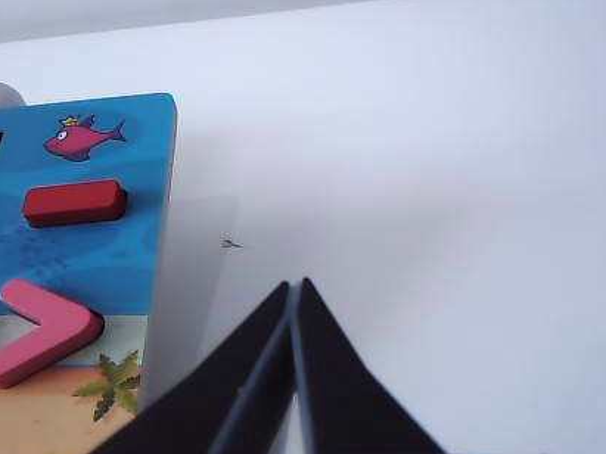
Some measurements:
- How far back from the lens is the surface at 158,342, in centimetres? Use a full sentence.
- The distance from the camera to the surface at 158,342 is 25.5 centimetres.
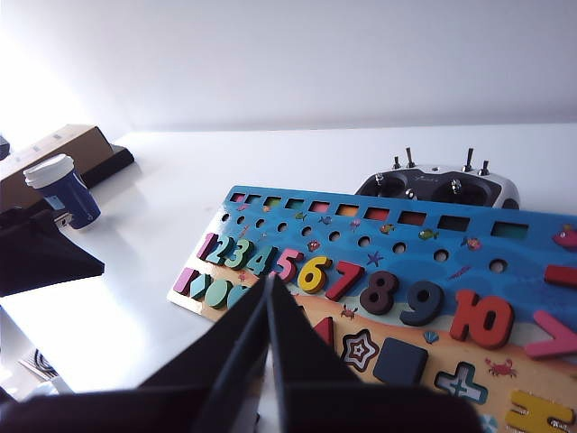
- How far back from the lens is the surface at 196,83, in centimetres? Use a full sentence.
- The distance from the camera to the surface at 196,83 is 95.0 centimetres.
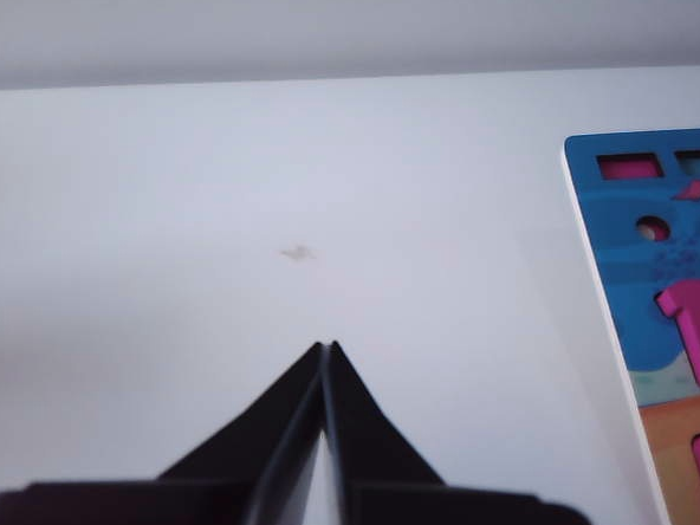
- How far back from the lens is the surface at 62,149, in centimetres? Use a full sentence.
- The distance from the camera to the surface at 62,149 is 43.3 centimetres.
